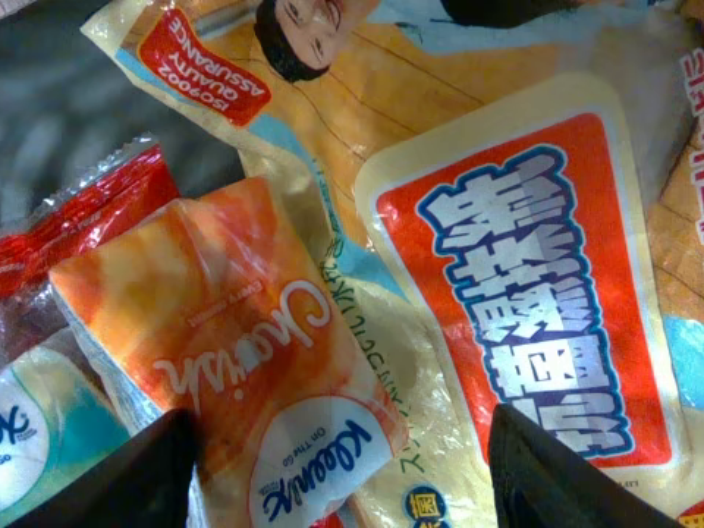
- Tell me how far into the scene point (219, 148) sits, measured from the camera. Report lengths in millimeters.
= 146
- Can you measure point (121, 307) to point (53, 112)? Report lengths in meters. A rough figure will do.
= 0.09
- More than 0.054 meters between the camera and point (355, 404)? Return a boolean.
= True
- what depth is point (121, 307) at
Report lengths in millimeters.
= 94
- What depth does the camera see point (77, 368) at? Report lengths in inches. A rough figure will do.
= 4
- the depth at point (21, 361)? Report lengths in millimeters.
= 105
